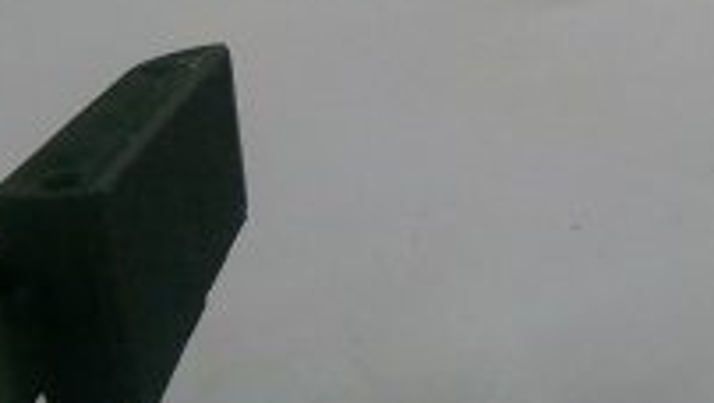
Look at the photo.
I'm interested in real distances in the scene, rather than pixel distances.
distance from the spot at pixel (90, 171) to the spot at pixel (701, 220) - 16.2 centimetres
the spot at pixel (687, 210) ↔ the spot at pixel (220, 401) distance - 12.5 centimetres
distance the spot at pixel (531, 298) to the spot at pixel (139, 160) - 11.8 centimetres
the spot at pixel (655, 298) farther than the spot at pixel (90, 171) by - 9.7 centimetres
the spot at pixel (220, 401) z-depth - 16.5 centimetres
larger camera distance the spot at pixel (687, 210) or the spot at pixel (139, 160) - the spot at pixel (687, 210)
